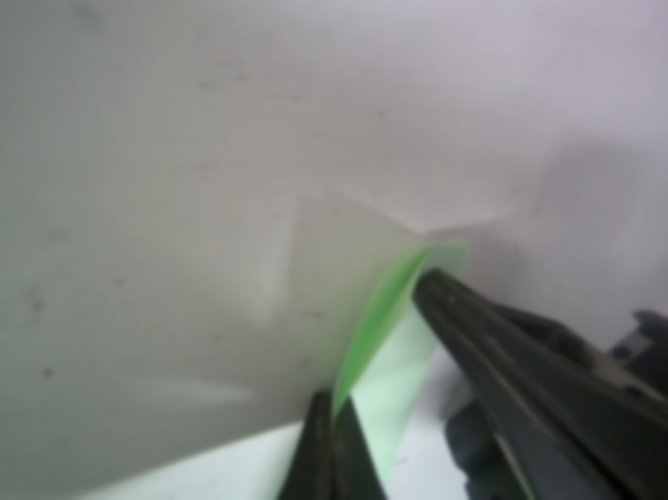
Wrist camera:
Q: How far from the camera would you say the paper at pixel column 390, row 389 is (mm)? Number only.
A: 110
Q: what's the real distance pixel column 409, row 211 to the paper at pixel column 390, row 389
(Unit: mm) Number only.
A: 70
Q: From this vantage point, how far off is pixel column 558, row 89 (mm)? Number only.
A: 81
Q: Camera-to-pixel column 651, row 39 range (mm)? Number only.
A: 89
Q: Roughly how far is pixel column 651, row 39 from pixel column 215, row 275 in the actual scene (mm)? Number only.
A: 149
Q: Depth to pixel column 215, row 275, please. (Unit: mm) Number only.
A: 65
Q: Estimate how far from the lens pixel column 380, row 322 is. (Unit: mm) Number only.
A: 94
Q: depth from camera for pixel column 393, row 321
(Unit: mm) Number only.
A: 96
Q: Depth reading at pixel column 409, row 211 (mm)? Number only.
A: 78
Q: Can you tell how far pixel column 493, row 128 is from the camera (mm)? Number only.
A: 77
